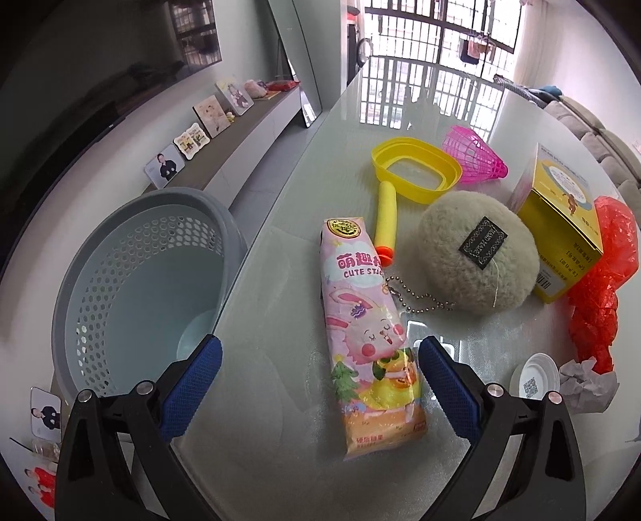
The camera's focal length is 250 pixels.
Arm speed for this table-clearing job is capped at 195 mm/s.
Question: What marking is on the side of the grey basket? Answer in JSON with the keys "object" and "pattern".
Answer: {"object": "grey basket", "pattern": "rows of small holes"}

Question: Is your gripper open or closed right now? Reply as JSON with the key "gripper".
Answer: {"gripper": "open"}

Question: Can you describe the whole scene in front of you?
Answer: I'm looking at a glossy table in a living room, holding a pink snack packet, a fluffy grey-beige ball, a yellow toy with an orange end, a pink mesh cone, a yellow box and a crumpled red plastic bag. A grey perforated basket stands to the left, near a wall-mounted TV and a low cabinet with framed photos. A bright barred window is at the far end, with a sofa on the right.

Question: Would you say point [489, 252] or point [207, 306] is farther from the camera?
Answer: Point [207, 306]

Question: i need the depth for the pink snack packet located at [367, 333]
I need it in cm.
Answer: 10.4 cm

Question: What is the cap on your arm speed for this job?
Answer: 195 mm/s

